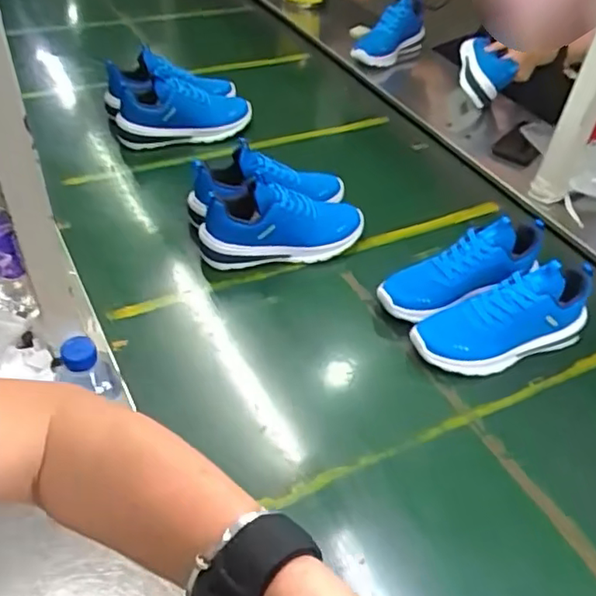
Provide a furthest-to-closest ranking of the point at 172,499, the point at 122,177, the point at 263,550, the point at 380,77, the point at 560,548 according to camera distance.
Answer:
the point at 380,77
the point at 122,177
the point at 560,548
the point at 172,499
the point at 263,550

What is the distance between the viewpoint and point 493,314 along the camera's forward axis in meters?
0.784

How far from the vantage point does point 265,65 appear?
1.317m

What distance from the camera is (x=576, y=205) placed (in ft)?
3.512

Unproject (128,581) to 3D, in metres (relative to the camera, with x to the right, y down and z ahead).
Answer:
(-0.159, 0.267, 0.561)

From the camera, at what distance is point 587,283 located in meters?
0.793

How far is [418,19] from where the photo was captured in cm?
134.9

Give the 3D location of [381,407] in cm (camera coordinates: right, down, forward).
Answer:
(11.8, 15.5, 84.0)

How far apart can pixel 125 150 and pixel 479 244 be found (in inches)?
25.64

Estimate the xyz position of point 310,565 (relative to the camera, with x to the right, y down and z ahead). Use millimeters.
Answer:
(5, 112, 250)

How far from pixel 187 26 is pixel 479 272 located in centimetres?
99.2

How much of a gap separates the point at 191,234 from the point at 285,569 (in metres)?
0.737

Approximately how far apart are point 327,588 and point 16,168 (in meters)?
0.464

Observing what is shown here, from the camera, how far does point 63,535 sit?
22.67 inches

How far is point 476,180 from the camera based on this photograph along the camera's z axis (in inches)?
46.02

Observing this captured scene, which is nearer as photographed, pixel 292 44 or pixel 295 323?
pixel 295 323

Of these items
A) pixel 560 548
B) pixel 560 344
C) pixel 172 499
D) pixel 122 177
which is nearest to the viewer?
pixel 172 499

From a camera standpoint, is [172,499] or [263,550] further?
[172,499]

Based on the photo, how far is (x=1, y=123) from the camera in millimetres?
497

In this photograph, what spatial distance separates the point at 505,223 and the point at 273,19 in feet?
2.915

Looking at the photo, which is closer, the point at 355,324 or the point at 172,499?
the point at 172,499

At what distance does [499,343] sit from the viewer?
2.567 ft

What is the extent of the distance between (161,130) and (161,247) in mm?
245
